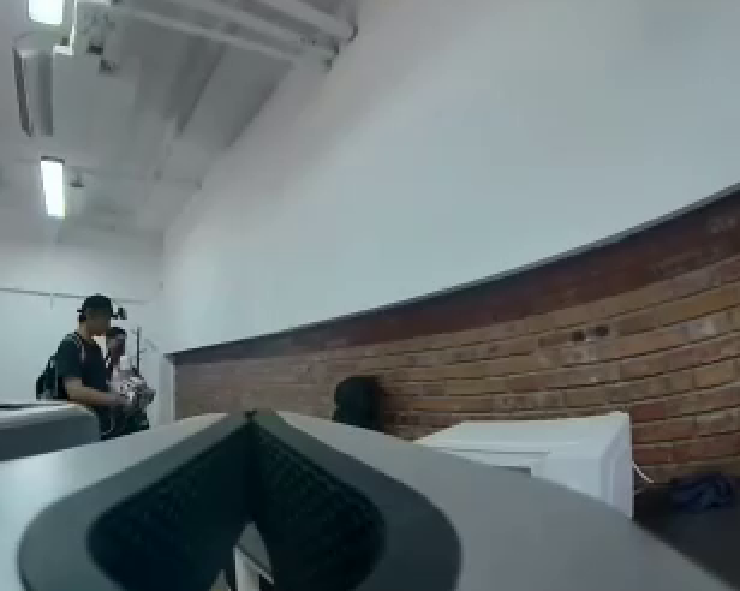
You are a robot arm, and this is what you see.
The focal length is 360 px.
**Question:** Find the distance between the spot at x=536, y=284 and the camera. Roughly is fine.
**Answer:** 1.2 metres

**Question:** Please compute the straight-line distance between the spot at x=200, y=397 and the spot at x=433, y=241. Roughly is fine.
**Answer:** 2.9 metres

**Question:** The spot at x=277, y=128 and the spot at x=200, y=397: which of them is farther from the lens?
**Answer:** The spot at x=200, y=397

